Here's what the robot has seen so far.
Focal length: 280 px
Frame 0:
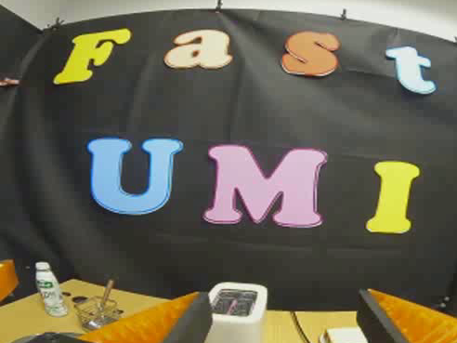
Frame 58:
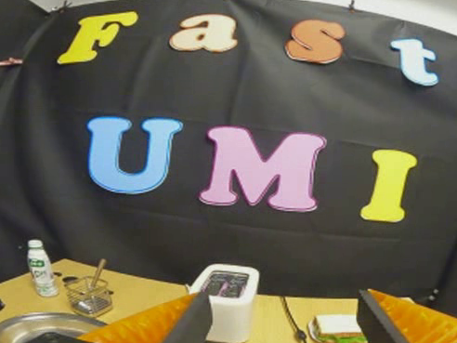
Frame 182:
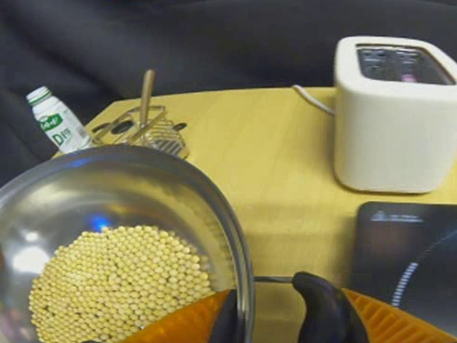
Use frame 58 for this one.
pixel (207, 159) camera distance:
928 millimetres
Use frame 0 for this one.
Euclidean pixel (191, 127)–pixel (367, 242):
682 millimetres
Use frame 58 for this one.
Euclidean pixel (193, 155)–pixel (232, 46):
467 millimetres
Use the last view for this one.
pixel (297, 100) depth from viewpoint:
483 millimetres
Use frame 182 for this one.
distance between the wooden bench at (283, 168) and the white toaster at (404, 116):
187 millimetres
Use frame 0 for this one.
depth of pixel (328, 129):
800 millimetres
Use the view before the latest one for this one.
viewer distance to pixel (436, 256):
770 millimetres
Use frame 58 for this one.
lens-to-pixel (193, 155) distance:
938 millimetres
